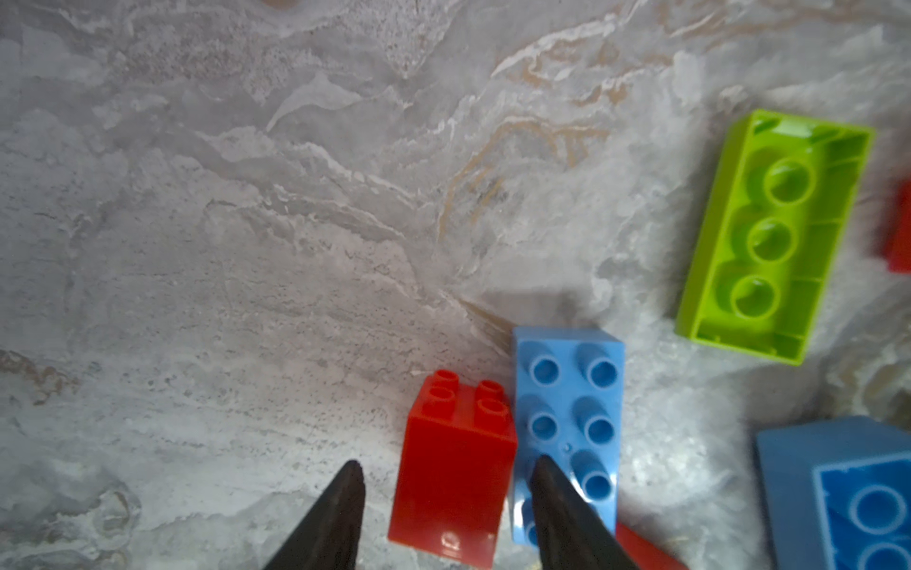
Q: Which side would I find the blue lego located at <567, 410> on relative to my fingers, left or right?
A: Right.
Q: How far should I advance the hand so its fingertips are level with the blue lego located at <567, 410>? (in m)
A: Close to 0.010 meters.
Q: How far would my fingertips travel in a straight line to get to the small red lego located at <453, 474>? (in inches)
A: The fingertips are 0.2 inches from the small red lego located at <453, 474>.
